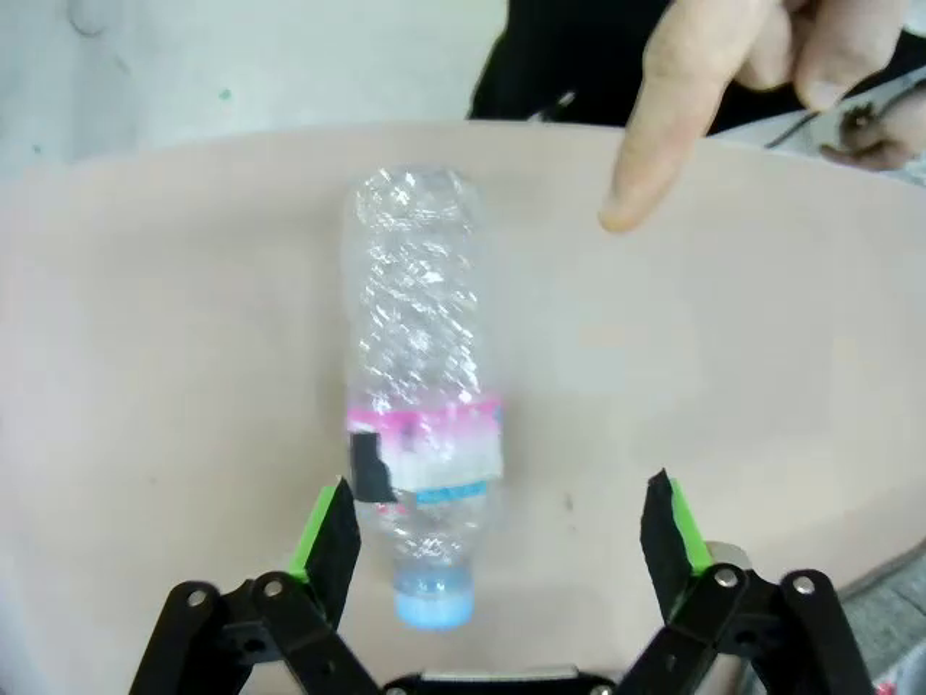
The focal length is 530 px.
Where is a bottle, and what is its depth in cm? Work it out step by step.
Pixel: (423, 409)
Endpoints: (350, 400), (497, 396)
Span in pixels = √((497 - 350)² + (400 - 396)²) = 147 px
Real span ≈ 5.0 cm
Depth = focal length × real span / span in pixels = 530 × 5.0 / 147 = 18.0 cm
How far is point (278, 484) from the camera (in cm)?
21.0
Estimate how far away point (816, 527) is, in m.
0.262
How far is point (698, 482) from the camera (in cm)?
24.3
